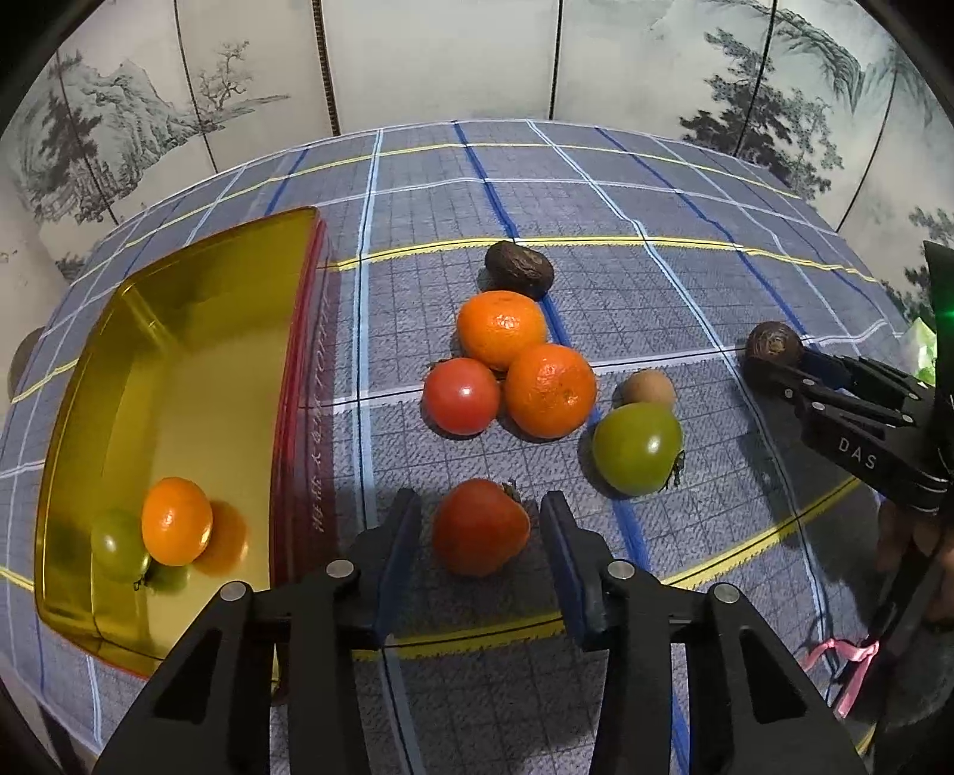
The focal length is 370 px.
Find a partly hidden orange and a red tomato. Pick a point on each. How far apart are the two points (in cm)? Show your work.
Partly hidden orange: at (498, 324), depth ≈ 15.0 cm
Red tomato: at (462, 391), depth ≈ 13.9 cm
Offset across the image ≈ 3.2 cm
Depth offset = 15.0 − 13.9 = 1.1 cm
Straight-line distance = √(offset across the image² + depth offset²) = √(3.2² + 1.1²) = 3.4 cm
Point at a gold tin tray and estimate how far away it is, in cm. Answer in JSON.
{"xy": [173, 388], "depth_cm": 17.0}
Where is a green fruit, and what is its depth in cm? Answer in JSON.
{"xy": [637, 442], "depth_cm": 12.2}
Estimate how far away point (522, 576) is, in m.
0.126
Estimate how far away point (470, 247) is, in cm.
22.6
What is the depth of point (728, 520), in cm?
13.4
